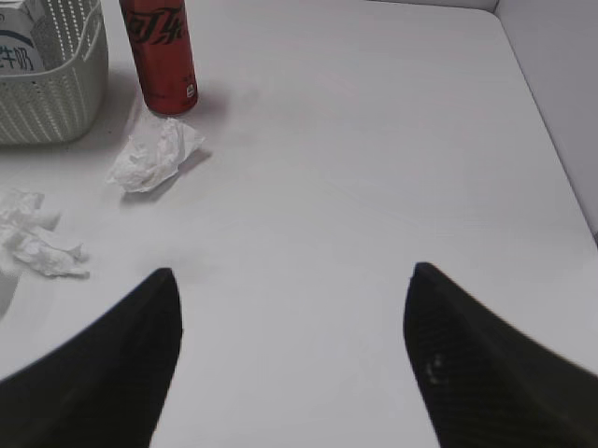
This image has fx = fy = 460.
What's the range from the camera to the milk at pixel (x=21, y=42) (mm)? 479
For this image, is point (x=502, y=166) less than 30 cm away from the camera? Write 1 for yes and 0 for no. 0
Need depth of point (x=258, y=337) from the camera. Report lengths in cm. 34.0
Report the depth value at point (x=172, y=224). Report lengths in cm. 39.7
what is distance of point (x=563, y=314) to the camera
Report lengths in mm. 367
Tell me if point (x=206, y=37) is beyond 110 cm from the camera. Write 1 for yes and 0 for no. 0
